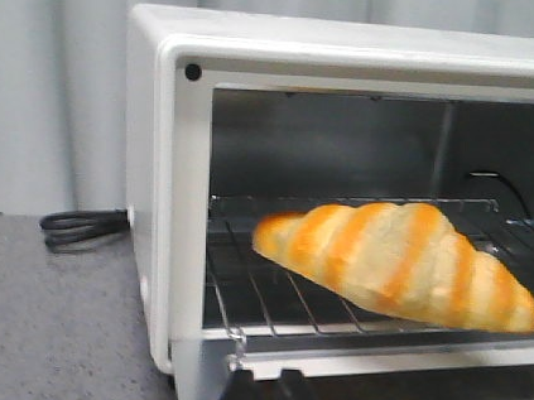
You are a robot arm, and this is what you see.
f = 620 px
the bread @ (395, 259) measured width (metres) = 0.060
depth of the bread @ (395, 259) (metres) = 0.305
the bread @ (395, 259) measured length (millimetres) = 143
